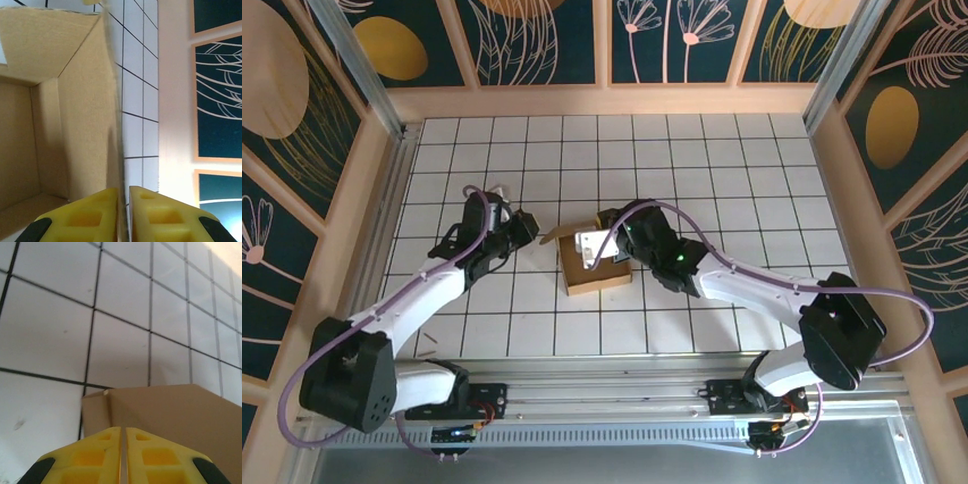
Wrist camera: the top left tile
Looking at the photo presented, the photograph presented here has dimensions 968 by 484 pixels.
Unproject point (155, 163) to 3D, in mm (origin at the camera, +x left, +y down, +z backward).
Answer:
(-96, 120, -559)

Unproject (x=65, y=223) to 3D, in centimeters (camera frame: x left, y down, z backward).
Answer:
(1.7, 3.2, -6.2)

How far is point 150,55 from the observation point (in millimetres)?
575

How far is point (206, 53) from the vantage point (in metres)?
0.55

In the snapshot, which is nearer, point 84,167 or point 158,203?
point 158,203

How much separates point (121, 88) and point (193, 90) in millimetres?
232

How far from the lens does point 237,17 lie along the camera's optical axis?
0.52 meters

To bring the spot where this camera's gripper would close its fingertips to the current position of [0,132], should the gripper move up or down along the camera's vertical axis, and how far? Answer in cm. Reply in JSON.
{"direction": "up", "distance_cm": 2.2}

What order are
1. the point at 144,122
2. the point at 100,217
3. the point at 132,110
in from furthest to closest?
the point at 144,122 > the point at 132,110 > the point at 100,217

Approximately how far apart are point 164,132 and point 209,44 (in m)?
0.27

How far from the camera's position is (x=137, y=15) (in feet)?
1.71

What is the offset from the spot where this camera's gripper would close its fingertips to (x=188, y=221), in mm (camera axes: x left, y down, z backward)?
(-20, -5, 32)

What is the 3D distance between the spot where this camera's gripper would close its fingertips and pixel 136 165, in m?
0.39

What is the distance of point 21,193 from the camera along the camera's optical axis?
0.24 meters

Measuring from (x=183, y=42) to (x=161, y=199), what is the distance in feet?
1.96

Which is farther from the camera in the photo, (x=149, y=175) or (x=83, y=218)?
(x=149, y=175)

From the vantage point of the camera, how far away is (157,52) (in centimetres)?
62.0

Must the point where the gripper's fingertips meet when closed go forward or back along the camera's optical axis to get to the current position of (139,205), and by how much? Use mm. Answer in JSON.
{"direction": "back", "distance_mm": 23}

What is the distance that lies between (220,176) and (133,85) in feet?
1.01

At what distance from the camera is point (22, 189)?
0.780 feet

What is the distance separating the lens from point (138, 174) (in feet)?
1.56

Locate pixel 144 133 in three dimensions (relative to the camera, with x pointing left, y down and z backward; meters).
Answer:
(-0.059, 0.033, -0.513)

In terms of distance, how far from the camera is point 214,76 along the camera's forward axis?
52.8 centimetres

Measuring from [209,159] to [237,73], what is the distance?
22.8 cm

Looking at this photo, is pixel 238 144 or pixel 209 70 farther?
pixel 209 70

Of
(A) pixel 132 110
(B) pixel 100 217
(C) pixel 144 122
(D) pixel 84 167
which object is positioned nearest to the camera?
(B) pixel 100 217

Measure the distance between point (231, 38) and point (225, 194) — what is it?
395mm
